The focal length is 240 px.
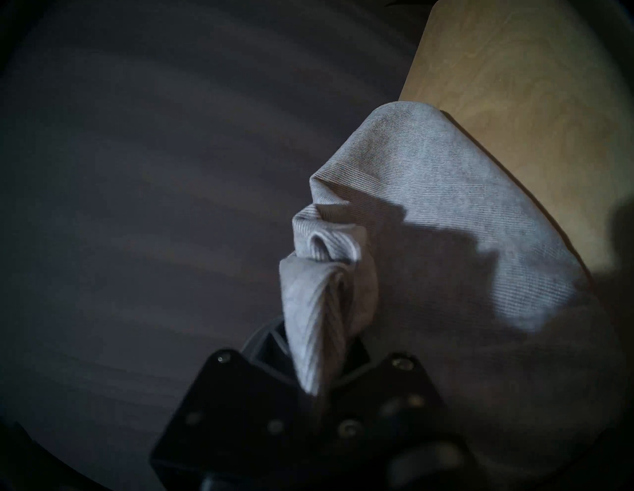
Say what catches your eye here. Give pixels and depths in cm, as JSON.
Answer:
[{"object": "grey knit shorts", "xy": [445, 222], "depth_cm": 14.6}]

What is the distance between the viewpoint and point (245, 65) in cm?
60.1

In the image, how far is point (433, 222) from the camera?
0.494 ft

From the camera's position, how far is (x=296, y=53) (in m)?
0.635

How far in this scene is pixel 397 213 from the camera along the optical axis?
0.527 feet

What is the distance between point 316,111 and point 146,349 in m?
0.954

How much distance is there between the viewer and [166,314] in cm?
73.0

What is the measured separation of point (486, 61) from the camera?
0.165m

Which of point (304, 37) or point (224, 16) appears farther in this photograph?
point (304, 37)

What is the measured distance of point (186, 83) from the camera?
56.6cm

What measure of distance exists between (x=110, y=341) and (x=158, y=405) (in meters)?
0.341

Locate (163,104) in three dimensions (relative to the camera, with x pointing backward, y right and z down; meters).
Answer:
(-0.562, -0.391, -0.364)

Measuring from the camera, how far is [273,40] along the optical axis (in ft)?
1.983

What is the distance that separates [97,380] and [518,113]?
1.253m

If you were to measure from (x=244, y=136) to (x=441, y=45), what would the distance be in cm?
55.7

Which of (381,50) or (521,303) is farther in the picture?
(381,50)

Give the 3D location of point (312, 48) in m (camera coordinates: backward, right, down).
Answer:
(-0.645, -0.004, -0.576)

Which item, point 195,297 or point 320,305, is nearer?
point 320,305
